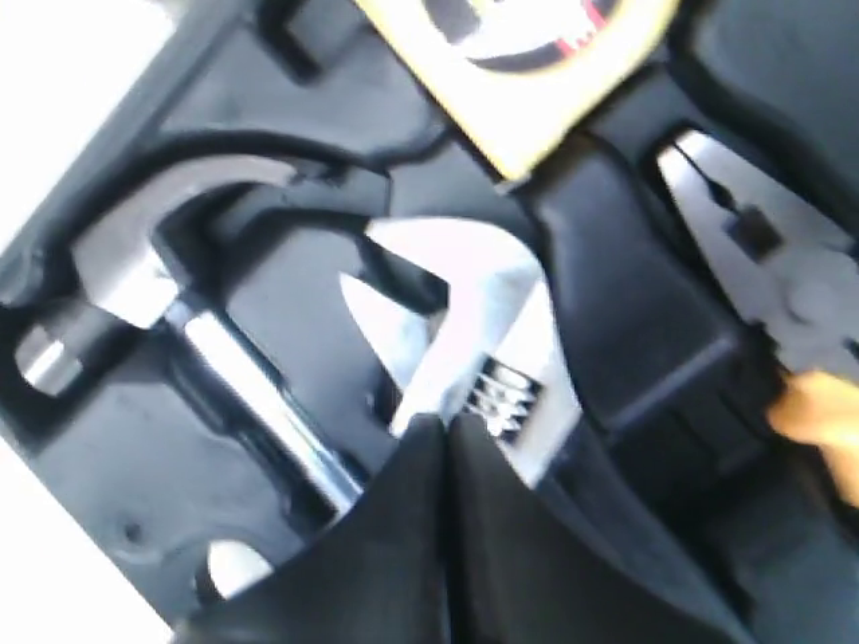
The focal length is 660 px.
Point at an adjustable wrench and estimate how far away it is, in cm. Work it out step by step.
Location: (490, 362)
Edge pixels: (389, 370), (556, 326)
Size in the image = √((556 − 389)² + (370 − 326)²) = 173 px
Physical size ≈ 3.9 cm
Distance from the camera = focal length × physical size ÷ size in the image = 660 × 3.9 ÷ 173 = 14.9 cm
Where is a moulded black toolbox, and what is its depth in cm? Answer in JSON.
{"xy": [293, 81], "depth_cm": 13.8}
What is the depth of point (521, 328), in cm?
13.9
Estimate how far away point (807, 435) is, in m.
0.139
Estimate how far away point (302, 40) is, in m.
0.140
